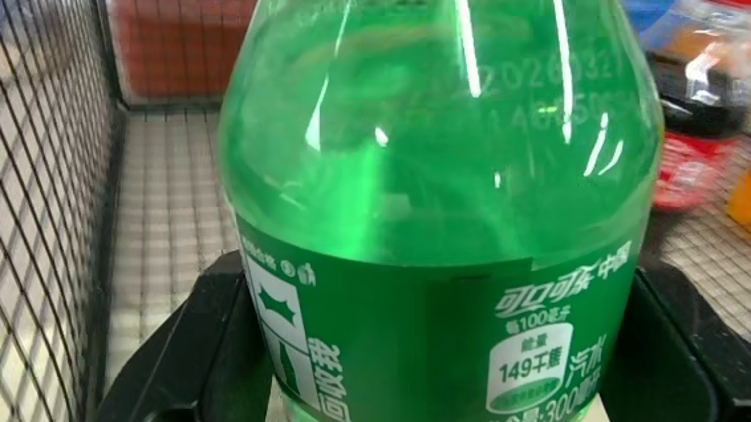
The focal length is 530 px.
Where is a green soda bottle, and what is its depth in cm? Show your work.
Location: (421, 353)
Endpoints: (238, 220), (645, 220)
Apparent size = 645 − 238 = 407 px
True size ≈ 4.7 cm
Depth = focal length × true size ÷ apparent size = 530 × 4.7 ÷ 407 = 6.1 cm
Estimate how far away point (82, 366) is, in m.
0.201
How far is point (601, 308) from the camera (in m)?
0.062
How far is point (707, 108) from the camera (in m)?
0.194
